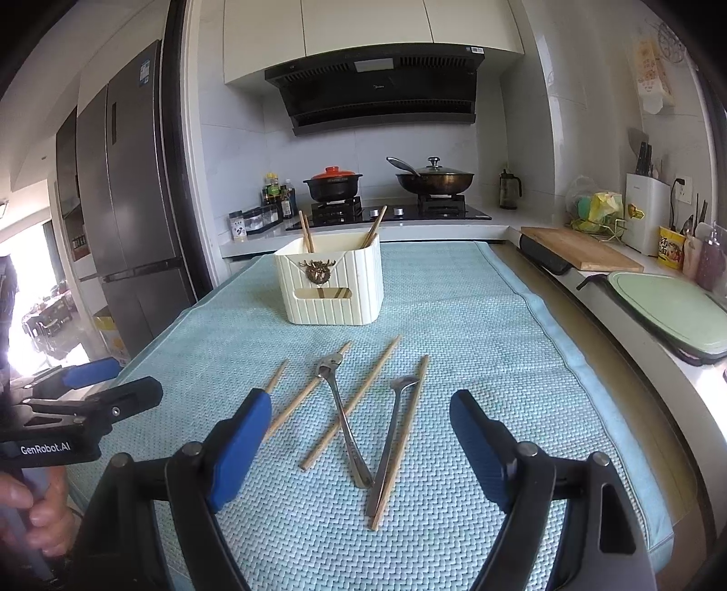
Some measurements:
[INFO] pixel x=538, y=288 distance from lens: 48.6 cm.
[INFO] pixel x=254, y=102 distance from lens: 101.4 cm.
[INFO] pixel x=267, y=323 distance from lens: 47.3 cm.
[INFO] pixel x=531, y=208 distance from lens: 93.3 cm.
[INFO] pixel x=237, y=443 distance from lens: 7.7 cm.
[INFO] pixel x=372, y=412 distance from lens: 28.1 cm.
